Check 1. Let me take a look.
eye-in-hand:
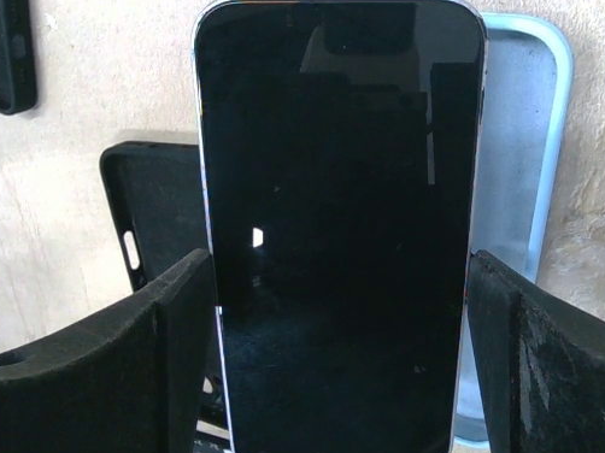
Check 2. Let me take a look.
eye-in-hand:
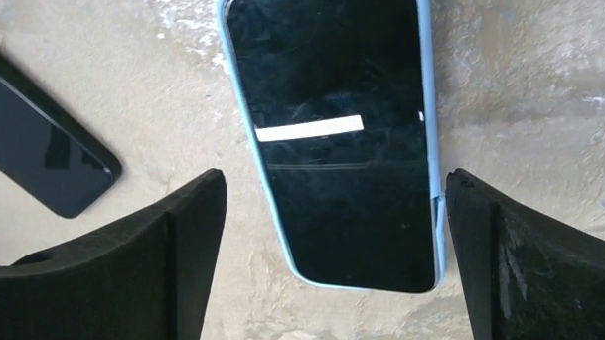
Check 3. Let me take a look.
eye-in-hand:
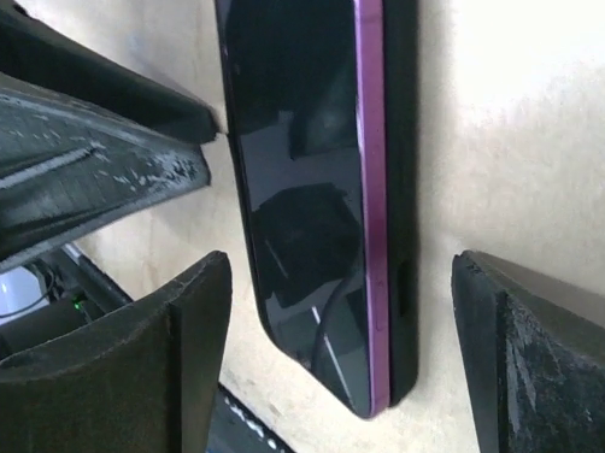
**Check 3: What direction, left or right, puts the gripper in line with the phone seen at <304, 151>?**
left

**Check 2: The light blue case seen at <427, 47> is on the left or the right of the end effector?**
right

